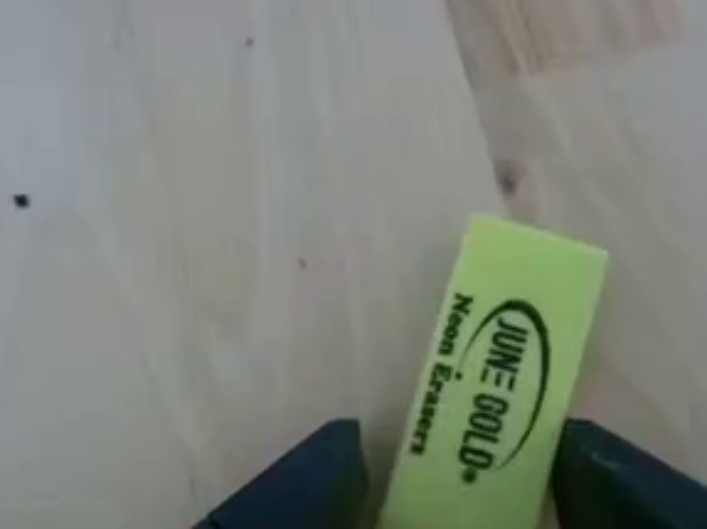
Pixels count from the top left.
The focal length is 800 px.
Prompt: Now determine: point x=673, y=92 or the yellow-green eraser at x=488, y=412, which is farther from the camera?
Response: That's point x=673, y=92.

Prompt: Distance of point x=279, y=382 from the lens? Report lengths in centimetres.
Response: Close to 11.3 centimetres.

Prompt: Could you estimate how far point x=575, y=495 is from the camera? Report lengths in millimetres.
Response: Estimated at 92 millimetres.

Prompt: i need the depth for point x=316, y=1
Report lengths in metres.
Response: Its depth is about 0.126 metres.

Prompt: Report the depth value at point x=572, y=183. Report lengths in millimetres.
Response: Estimated at 119 millimetres.

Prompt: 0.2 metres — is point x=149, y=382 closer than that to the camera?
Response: Yep

